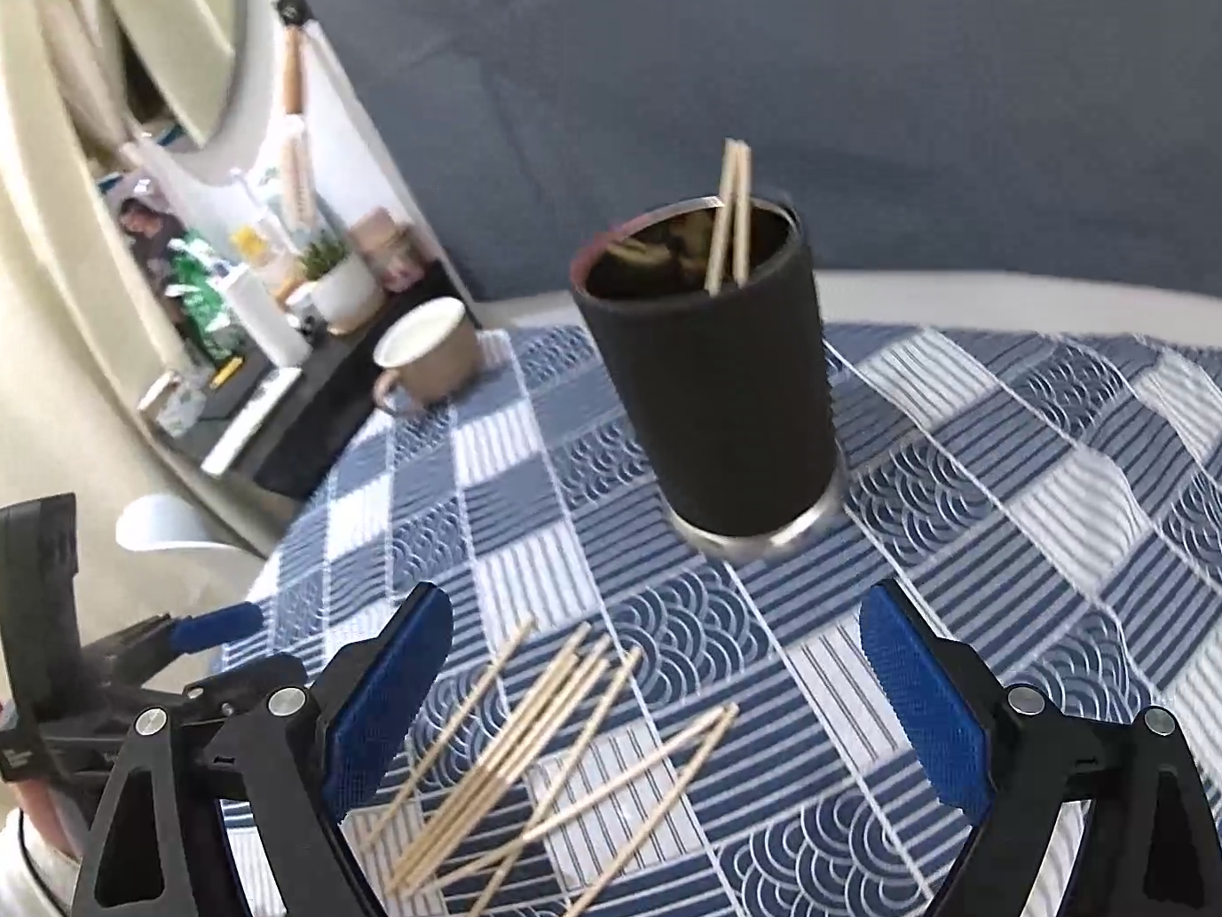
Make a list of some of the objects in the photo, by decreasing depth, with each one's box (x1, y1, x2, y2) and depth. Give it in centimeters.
- potted green plant: [302, 234, 384, 334], 54.5 cm
- brown mug: [373, 296, 481, 416], 46.1 cm
- wooden chopstick: [386, 624, 589, 890], 27.1 cm
- wooden chopstick: [705, 139, 739, 296], 24.8 cm
- wooden chopstick: [398, 644, 607, 889], 24.6 cm
- black tumbler cup: [572, 197, 843, 560], 22.2 cm

